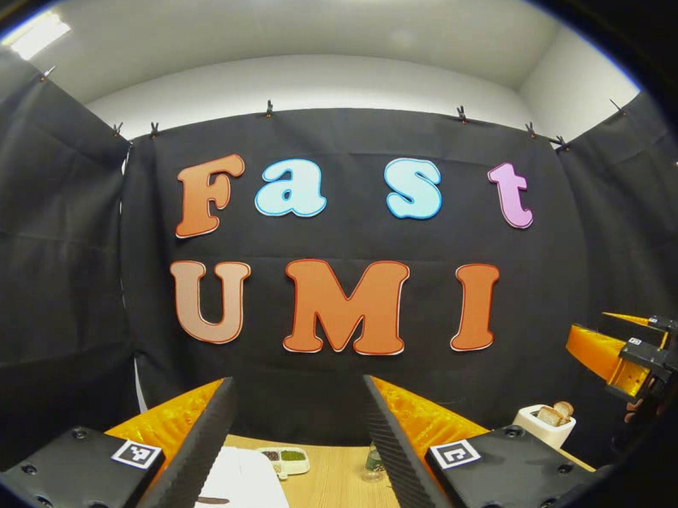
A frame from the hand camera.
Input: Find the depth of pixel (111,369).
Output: 0.650 metres
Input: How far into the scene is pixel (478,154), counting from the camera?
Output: 0.827 metres
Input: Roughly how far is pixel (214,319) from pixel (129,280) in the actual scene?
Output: 0.427 metres
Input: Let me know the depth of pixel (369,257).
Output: 0.784 metres
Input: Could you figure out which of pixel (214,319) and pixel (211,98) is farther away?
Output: pixel (211,98)
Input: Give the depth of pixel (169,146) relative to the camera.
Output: 0.989 metres
